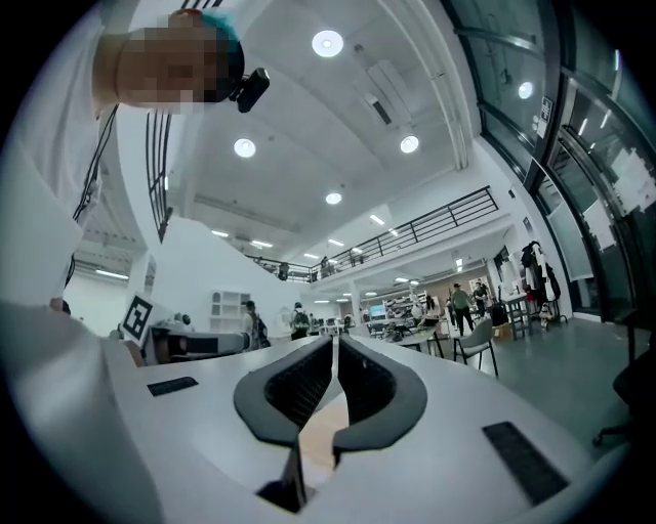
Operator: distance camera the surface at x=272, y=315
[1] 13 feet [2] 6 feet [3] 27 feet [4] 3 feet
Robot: [1]
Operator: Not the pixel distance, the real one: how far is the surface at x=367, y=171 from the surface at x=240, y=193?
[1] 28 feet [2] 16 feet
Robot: [2]
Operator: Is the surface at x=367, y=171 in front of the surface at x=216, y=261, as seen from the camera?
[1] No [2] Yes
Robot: [1]
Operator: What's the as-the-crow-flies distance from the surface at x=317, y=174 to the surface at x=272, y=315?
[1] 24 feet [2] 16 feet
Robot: [2]
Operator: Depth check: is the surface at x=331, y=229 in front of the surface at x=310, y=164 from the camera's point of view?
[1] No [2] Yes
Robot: [1]
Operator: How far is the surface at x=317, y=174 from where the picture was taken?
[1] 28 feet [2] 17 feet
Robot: [2]
